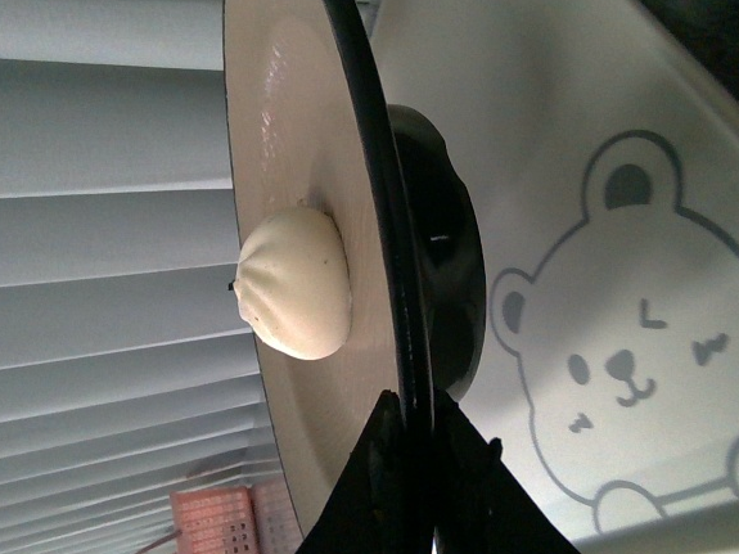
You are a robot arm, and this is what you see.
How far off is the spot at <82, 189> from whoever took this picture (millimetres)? 351 millimetres
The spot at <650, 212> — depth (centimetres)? 13.8 centimetres
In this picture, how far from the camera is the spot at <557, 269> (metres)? 0.173 metres
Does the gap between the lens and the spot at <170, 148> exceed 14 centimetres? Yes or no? Yes
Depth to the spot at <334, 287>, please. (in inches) 6.5 inches
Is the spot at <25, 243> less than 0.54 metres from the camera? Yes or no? Yes
